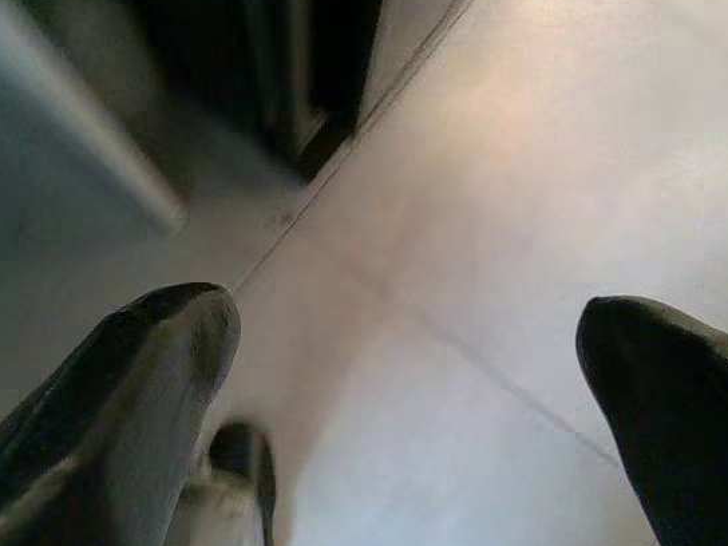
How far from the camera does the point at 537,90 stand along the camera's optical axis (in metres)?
0.676

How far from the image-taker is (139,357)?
67 millimetres

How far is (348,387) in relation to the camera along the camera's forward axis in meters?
0.597

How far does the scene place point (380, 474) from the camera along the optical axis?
1.927 feet

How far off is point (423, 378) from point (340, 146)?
28.0 cm

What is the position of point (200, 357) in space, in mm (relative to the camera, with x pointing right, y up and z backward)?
(-26, -14, -86)

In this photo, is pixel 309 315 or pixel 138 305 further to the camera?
pixel 309 315

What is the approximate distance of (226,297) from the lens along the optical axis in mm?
101

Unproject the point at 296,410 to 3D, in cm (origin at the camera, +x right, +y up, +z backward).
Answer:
(-7.3, -14.9, -58.8)

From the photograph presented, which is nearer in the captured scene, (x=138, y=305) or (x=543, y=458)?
(x=138, y=305)

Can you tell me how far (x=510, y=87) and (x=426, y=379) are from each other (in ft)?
1.213

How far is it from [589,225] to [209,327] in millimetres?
638

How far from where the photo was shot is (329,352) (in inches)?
23.62

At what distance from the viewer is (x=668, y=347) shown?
0.256 ft

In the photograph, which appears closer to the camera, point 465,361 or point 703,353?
point 703,353

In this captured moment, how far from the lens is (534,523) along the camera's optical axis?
0.595 meters

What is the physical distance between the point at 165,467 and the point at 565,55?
74.7cm

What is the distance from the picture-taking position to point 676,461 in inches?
2.95

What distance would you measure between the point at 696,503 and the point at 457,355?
0.551m

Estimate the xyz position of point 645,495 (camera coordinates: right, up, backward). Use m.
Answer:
(0.043, -0.034, -0.083)

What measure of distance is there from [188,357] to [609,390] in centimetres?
7.1
